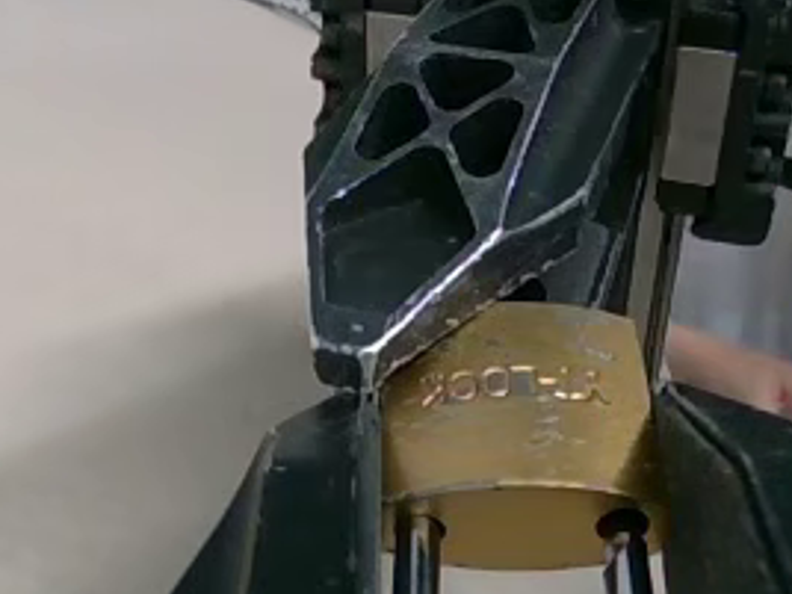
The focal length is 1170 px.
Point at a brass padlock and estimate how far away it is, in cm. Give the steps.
Position in the image: (518, 424)
Endpoints: (519, 302), (525, 568)
Size in pixels = √((525 − 519)² + (568 − 302)²) = 266 px
Actual size ≈ 2.3 cm
Distance = focal length × actual size ÷ size in pixels = 1170 × 2.3 ÷ 266 = 10.1 cm
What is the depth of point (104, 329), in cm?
31.1
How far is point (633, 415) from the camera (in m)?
0.098
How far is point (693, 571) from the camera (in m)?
0.087
